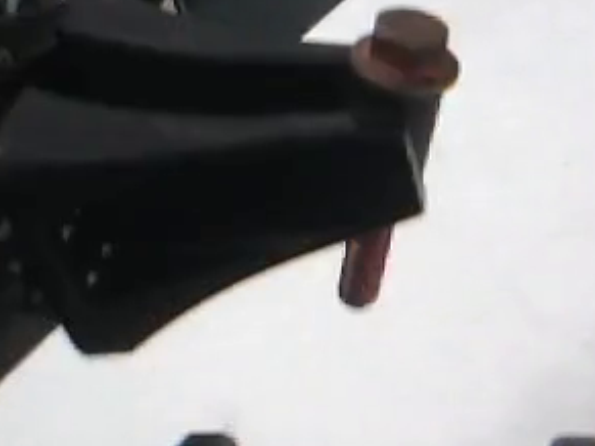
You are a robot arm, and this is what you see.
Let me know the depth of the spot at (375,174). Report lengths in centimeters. 18.9 cm
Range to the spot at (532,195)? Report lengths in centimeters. 55.6 cm
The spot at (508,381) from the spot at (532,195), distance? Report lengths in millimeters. 116 mm
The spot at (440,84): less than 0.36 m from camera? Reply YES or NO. YES
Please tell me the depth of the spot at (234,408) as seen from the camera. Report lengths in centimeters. 58.0 cm
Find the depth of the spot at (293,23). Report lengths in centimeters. 130.3 cm
